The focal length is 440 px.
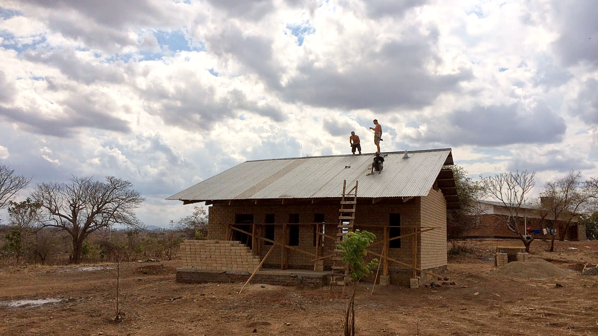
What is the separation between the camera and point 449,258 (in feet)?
93.6

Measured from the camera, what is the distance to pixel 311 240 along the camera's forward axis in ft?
56.7

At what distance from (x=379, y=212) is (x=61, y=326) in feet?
35.1

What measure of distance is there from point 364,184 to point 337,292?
175 inches

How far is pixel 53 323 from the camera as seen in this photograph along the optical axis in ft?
34.7

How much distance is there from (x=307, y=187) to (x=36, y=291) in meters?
10.7

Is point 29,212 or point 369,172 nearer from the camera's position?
point 369,172

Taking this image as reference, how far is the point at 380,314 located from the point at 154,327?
5.52 metres

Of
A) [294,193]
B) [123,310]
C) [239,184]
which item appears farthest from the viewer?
[239,184]

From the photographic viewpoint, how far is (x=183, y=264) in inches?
688

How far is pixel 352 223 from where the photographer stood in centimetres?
1421

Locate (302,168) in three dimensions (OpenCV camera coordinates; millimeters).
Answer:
(173, 9, 21266)

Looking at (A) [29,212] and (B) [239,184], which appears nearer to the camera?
(B) [239,184]

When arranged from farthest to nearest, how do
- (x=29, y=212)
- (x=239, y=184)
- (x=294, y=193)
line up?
(x=29, y=212)
(x=239, y=184)
(x=294, y=193)

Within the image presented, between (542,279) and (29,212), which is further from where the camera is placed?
(29,212)

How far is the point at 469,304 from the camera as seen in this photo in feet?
41.2

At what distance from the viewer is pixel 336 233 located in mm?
16641

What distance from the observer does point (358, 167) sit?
63.0ft

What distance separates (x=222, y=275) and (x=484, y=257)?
63.4 ft

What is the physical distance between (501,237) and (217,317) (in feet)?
107

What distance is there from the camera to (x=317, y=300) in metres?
13.0

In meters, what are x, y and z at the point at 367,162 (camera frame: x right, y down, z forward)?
(3.09, -0.23, 19.75)

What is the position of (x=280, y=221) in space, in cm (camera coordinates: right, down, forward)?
(-75, 221, 1798)
